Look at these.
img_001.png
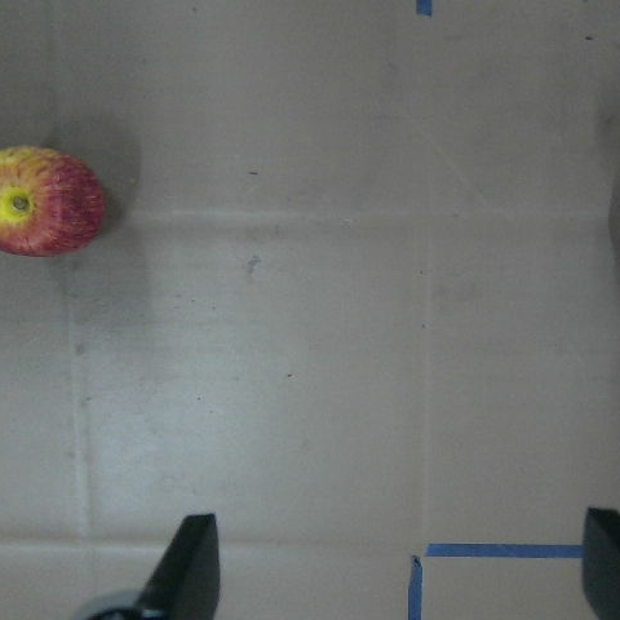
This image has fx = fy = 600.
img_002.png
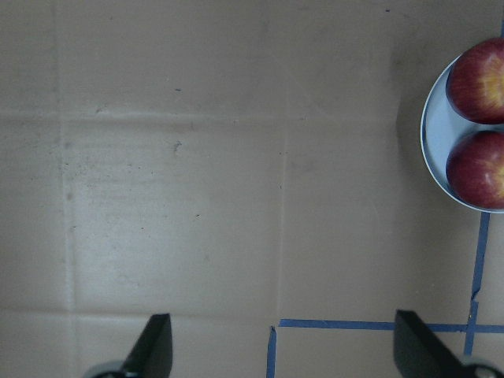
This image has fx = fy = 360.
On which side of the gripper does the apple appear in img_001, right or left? left
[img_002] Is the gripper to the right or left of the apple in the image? left
